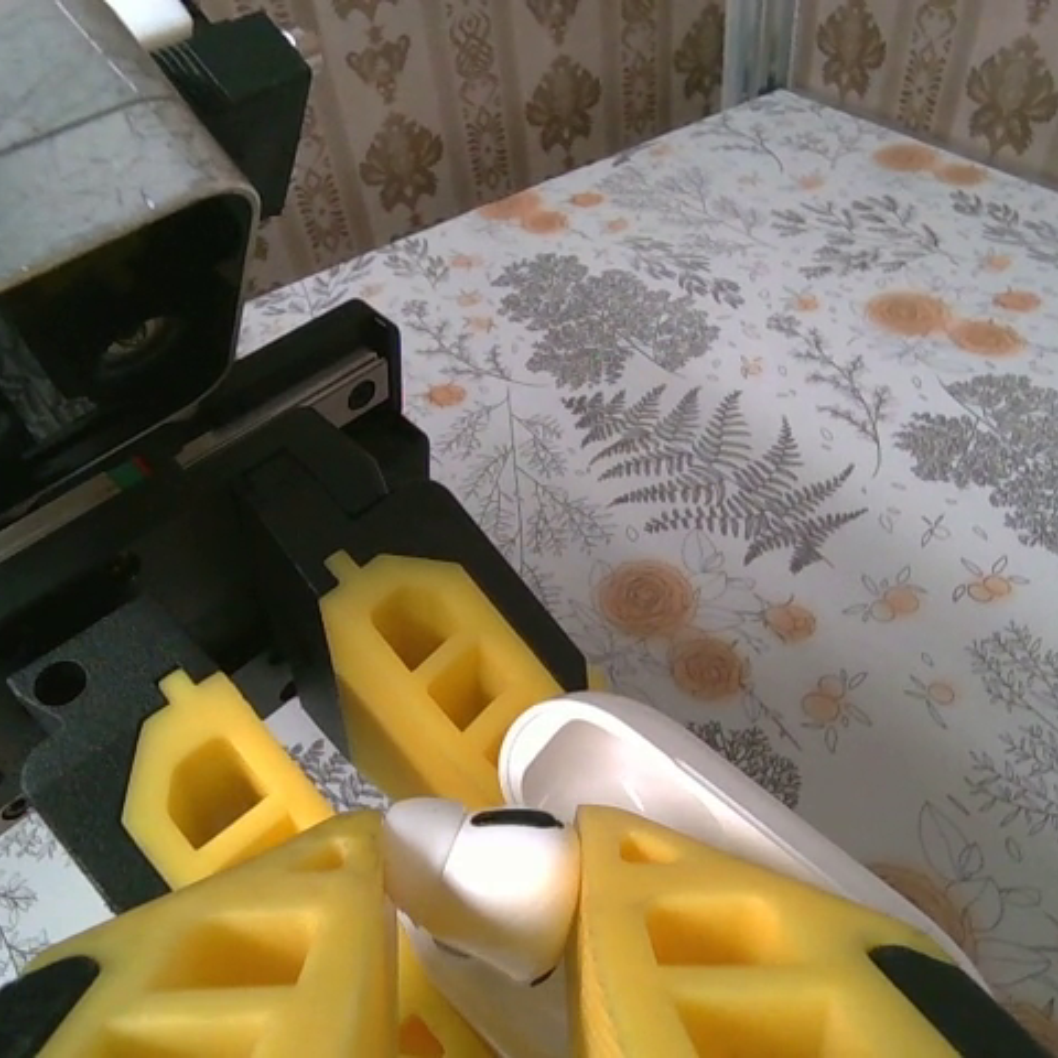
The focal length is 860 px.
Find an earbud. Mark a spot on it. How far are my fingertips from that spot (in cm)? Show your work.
Where the fingertips would meet: pixel (480, 856), depth ≈ 9.3 cm
Earbud: pixel (486, 880), depth ≈ 7.9 cm
Forward = object depth - fingertip depth = 7.9 - 9.3 = -1.4 cm
Right of the fingertips ≈ 0.0 cm
Down from the fingertips ≈ -0.3 cm
Distance = √(forward² + right² + down²) = √((-1.4)² + 0.0² + (-0.3)²) = 1.4 cm
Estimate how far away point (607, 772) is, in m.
0.099
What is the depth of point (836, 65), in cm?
67.4
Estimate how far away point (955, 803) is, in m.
0.281
